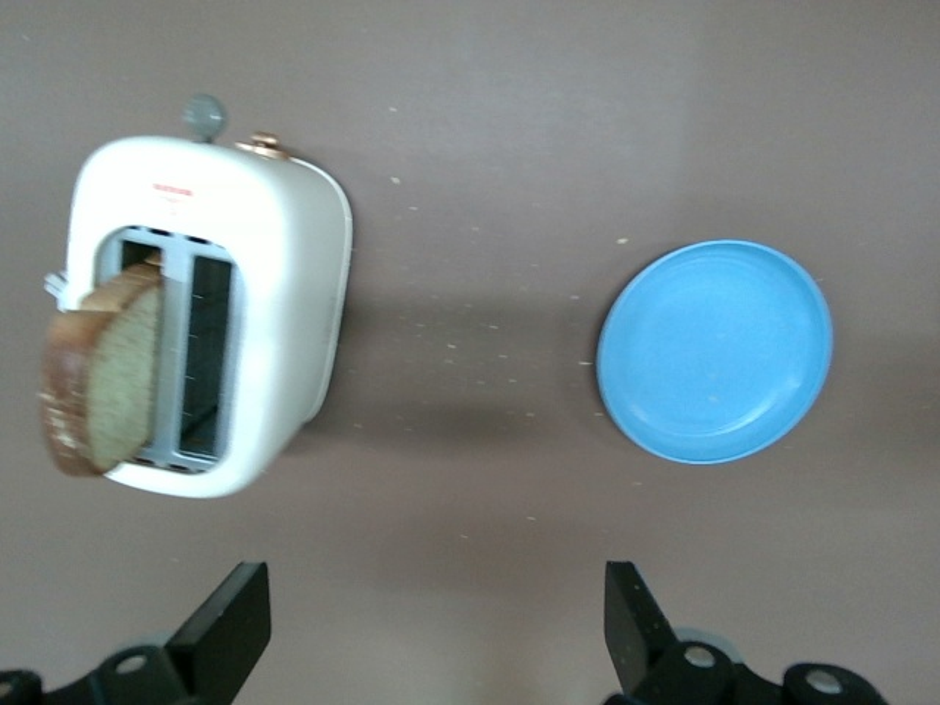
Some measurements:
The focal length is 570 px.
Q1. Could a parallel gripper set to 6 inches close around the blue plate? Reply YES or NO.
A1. NO

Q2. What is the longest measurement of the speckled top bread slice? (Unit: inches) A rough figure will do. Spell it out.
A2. Four inches

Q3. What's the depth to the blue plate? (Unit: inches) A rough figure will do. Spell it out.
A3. Twenty inches

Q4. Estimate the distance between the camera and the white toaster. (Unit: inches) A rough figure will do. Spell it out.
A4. Thirteen inches

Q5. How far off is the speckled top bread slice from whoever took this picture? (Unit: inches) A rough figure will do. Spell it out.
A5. Eleven inches

